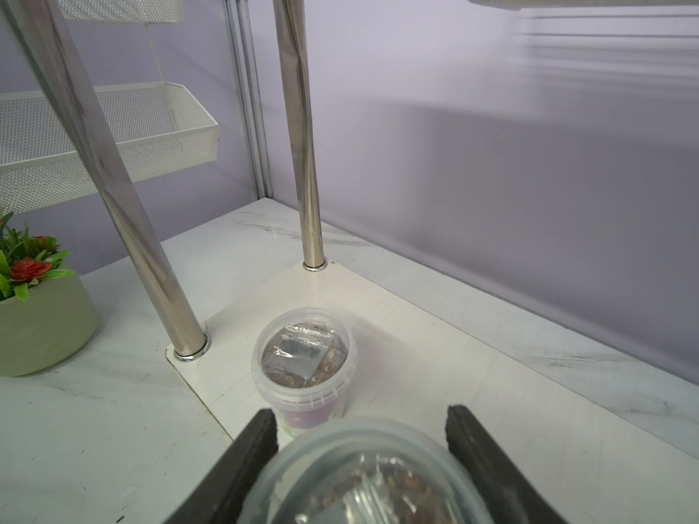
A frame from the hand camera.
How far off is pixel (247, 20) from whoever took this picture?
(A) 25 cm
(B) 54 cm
(B) 54 cm

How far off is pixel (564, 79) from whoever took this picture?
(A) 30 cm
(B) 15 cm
(A) 30 cm

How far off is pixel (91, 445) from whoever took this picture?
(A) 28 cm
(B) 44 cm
(A) 28 cm

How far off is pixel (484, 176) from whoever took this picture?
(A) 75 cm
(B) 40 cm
(B) 40 cm

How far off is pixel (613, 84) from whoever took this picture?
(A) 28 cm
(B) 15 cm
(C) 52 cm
(A) 28 cm

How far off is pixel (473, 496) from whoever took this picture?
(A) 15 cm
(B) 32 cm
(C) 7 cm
(C) 7 cm

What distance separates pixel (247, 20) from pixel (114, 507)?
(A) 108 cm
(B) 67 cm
(B) 67 cm

